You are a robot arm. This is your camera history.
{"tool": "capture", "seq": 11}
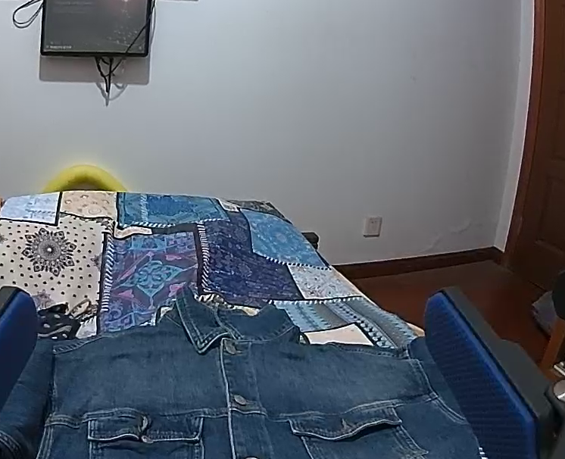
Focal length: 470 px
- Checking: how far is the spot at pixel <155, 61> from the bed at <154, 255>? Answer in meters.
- roughly 0.99 m
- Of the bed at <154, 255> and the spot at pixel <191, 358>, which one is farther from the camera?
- the bed at <154, 255>
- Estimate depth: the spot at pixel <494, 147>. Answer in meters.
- roughly 2.27 m
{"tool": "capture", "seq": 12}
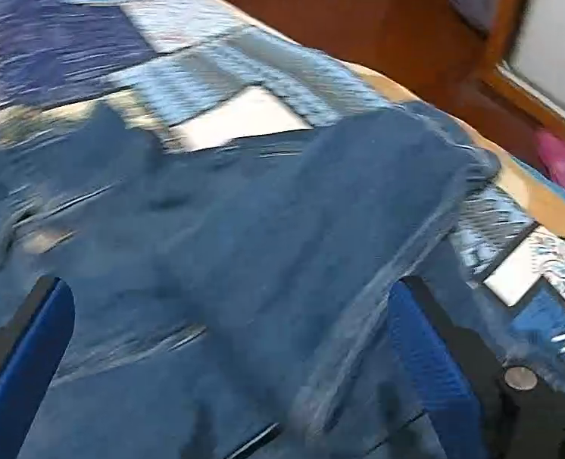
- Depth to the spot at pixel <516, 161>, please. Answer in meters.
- roughly 0.38 m
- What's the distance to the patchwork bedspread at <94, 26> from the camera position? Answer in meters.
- roughly 0.50 m
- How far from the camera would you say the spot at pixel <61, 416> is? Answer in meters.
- roughly 0.22 m
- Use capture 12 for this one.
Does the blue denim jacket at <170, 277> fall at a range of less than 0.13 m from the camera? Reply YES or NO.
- NO
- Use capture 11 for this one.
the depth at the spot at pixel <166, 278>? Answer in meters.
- roughly 0.83 m
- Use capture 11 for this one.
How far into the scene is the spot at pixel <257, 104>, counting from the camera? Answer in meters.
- roughly 1.77 m
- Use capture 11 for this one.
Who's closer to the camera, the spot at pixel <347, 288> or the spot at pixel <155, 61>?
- the spot at pixel <347, 288>
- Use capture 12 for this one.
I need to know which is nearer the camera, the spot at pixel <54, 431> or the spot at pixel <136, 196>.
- the spot at pixel <54, 431>
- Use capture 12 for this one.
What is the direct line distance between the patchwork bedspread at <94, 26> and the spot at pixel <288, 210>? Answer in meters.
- roughly 0.39 m
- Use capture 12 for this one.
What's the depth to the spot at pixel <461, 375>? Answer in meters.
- roughly 0.08 m
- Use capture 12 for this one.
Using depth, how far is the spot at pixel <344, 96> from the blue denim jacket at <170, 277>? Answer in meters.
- roughly 0.23 m
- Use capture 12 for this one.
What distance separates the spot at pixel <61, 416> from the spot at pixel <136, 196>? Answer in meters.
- roughly 0.16 m
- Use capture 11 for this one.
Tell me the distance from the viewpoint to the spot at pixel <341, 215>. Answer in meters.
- roughly 2.09 m
